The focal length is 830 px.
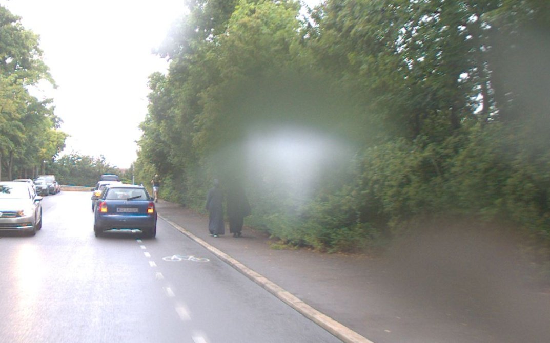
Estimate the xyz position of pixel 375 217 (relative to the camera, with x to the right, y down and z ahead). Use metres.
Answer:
(2.28, 1.00, 19.15)

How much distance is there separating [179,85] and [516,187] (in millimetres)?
21511

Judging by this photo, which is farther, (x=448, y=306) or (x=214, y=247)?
(x=214, y=247)

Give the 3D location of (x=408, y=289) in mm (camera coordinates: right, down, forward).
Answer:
(1916, 1625, 12115)

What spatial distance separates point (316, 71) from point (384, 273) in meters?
8.61

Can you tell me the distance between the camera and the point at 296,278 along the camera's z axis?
43.0 feet

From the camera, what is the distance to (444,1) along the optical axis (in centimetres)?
1355

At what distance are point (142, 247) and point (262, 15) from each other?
8.67 meters

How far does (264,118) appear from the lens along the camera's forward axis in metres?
23.2

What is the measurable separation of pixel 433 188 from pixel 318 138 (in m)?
8.84

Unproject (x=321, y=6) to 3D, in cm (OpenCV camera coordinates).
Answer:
(119, -411, 2191)

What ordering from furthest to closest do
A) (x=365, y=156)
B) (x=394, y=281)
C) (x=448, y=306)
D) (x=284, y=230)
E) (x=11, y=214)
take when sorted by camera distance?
(x=11, y=214) > (x=284, y=230) > (x=365, y=156) > (x=394, y=281) > (x=448, y=306)

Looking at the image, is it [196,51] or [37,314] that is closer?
[37,314]

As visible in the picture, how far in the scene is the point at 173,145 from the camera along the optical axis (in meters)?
41.9

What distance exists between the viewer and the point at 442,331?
8.69 m

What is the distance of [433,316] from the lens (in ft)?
31.6

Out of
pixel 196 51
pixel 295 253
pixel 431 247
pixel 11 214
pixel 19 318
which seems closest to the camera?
pixel 19 318

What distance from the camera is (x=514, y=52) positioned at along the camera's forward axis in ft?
48.4

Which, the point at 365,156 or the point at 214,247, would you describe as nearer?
the point at 365,156

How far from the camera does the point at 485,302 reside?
35.9 feet

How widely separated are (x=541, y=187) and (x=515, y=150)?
70 cm

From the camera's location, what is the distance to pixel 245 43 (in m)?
25.7

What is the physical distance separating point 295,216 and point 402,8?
7.09 m
